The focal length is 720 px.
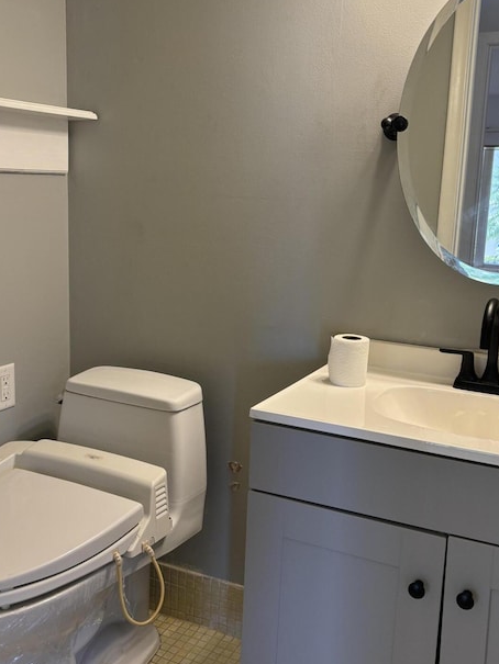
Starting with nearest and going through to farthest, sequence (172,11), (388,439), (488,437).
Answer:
(388,439), (488,437), (172,11)

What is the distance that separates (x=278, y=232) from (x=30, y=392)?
0.86 m

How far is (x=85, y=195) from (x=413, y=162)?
3.21ft

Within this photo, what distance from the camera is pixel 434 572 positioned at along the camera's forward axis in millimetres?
1290

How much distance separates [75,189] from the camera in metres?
2.12

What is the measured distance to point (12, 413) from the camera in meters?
2.05

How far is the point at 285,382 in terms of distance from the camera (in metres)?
1.92

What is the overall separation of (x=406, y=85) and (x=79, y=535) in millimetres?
1215

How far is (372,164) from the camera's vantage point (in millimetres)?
1702

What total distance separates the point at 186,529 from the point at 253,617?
478 mm

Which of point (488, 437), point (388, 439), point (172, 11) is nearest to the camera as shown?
point (388, 439)

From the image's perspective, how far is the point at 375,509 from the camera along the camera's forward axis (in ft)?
4.37

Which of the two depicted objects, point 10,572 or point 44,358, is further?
point 44,358

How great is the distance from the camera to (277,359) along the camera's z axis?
1909 millimetres

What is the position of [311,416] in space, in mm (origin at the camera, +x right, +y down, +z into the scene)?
(118, 160, 1375)

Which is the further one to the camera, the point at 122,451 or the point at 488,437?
the point at 122,451

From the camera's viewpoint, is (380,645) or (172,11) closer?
(380,645)

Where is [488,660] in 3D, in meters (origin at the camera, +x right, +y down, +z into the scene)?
(0.42, 0.57, 1.27)

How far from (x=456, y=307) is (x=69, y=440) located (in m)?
1.08

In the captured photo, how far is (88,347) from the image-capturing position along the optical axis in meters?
2.21

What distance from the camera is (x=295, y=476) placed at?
4.59 feet

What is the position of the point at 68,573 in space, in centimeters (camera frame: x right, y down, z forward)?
(-36, 48, 147)

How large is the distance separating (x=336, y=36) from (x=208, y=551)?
4.73 ft
